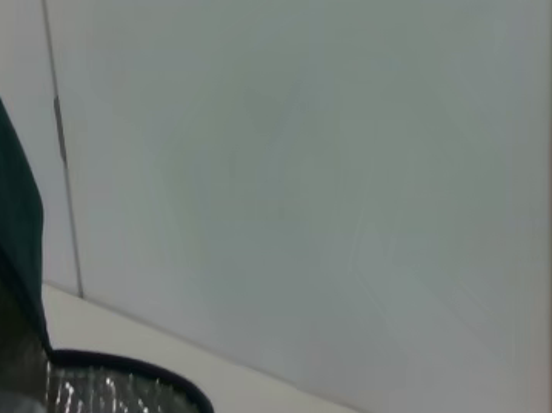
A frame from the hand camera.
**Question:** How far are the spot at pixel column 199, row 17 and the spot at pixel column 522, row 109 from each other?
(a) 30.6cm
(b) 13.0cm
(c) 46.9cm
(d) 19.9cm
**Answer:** (d)

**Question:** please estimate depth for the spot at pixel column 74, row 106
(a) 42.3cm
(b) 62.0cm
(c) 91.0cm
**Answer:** (b)

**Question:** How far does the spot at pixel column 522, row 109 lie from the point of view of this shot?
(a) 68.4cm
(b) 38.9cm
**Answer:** (b)

